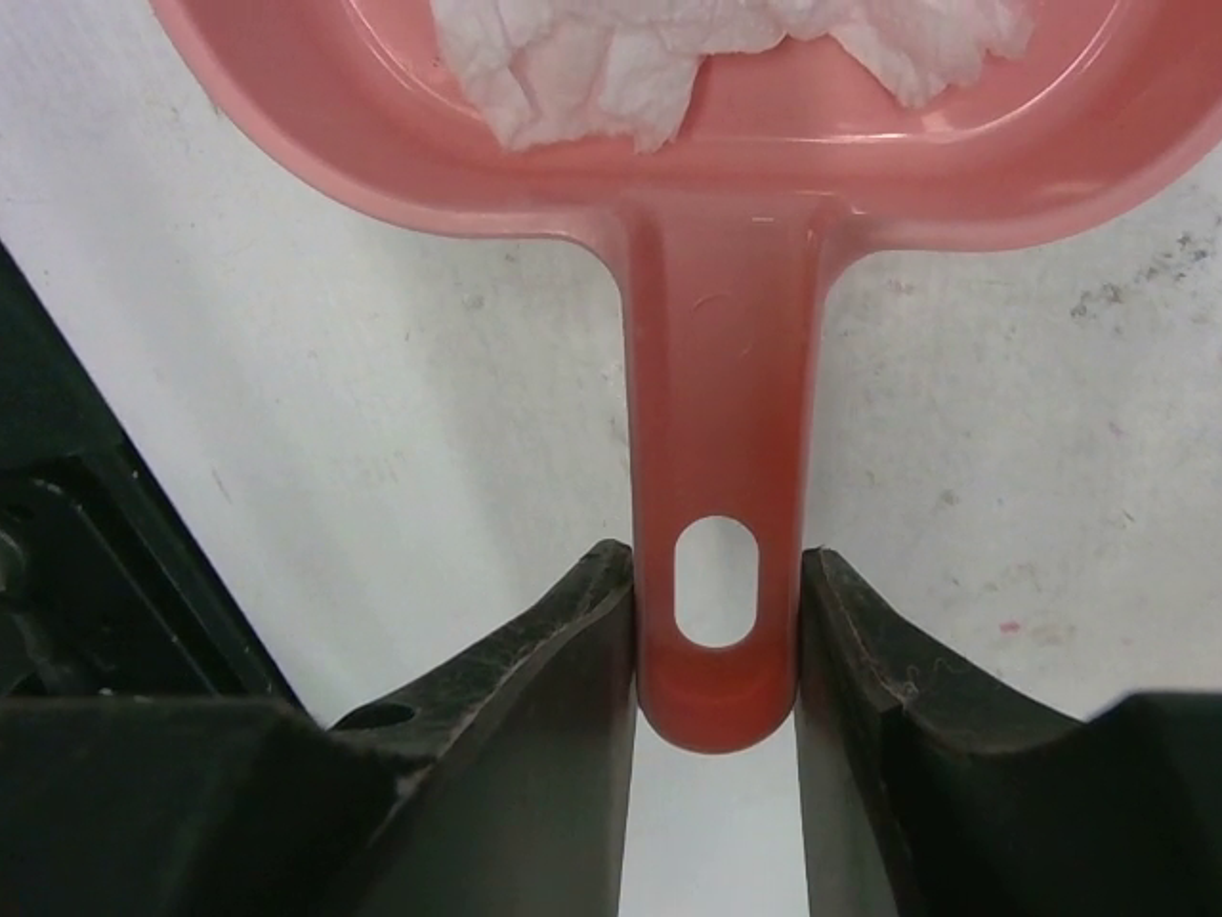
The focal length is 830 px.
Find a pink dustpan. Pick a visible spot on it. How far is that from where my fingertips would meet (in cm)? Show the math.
Where the fingertips would meet: at (713, 559), depth ≈ 14.9 cm
Pink dustpan: at (806, 176), depth ≈ 11.7 cm
Forward = object depth − fingertip depth = 11.7 − 14.9 = -3.2 cm
Right of the fingertips ≈ 1.4 cm
Down from the fingertips ≈ -5.8 cm
Straight-line distance = √(forward² + right² + down²) = √((-3.2)² + 1.4² + (-5.8)²) = 6.8 cm
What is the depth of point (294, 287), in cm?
17.3
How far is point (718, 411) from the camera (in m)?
0.113
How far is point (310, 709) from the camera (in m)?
0.261
